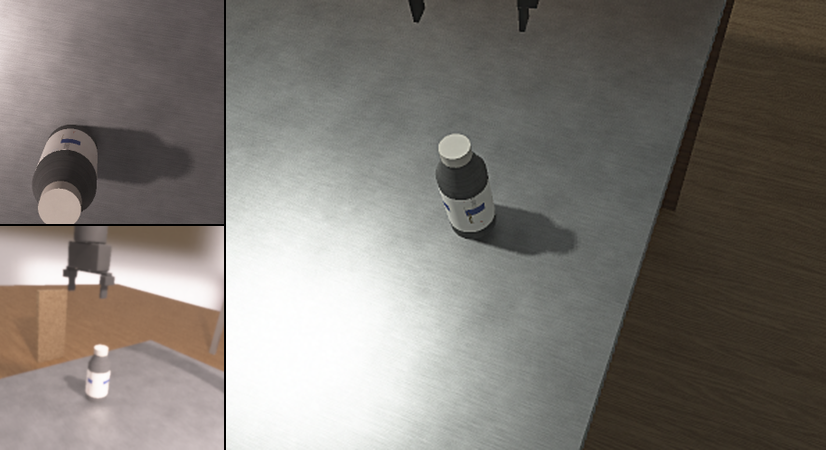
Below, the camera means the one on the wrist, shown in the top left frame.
Q1. What's the depth to the bottle seen at (66, 176)? A rough figure will do.
A1. about 32 cm

Q2. Less than 100 cm from the camera: is that where point (28, 133) is?
A2. yes

Q3. Point (205, 4) closer than 99 cm to the lens?
A3. yes

Q4. how far the bottle seen at (66, 176) from point (63, 44)
A rough figure will do.
A4. about 14 cm

Q5. What's the range from the camera to point (63, 44)? A rough figure will do.
A5. about 40 cm

Q6. Depth reading at point (60, 21)? A rough figure will do.
A6. about 40 cm

